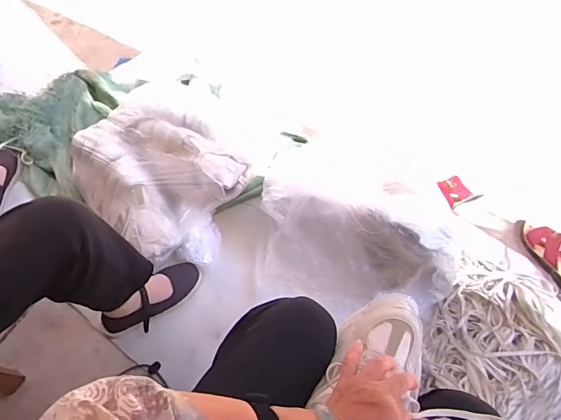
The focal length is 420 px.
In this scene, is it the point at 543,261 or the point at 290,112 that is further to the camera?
the point at 290,112

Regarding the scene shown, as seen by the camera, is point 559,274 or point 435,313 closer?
point 435,313

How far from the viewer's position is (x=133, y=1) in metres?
1.602

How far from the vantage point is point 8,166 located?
110.0 centimetres

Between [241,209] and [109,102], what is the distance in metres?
0.513

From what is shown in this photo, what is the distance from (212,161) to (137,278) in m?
0.322

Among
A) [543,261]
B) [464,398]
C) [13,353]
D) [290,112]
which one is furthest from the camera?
[290,112]

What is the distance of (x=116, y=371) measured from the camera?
89.5cm

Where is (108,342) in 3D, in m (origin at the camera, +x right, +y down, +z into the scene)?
(-0.378, 0.292, 0.922)

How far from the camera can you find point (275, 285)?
3.131ft

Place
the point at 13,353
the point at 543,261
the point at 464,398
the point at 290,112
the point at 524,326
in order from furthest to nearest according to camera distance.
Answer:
the point at 290,112 → the point at 543,261 → the point at 524,326 → the point at 13,353 → the point at 464,398

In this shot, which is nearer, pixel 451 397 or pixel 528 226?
pixel 451 397

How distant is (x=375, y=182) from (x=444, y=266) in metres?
0.316

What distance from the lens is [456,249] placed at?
112.6cm

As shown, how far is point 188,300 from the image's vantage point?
3.331ft

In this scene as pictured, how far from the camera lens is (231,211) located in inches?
45.14

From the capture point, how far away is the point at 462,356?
0.948 metres

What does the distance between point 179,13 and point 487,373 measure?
1556 millimetres

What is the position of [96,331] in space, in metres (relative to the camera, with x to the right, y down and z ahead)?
(-0.407, 0.270, 0.925)

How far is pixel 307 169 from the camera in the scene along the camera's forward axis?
116.2 centimetres

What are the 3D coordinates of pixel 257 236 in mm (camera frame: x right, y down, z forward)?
(-59, 68, 1067)

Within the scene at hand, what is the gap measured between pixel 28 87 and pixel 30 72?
0.081 m

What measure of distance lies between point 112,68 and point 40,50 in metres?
0.283
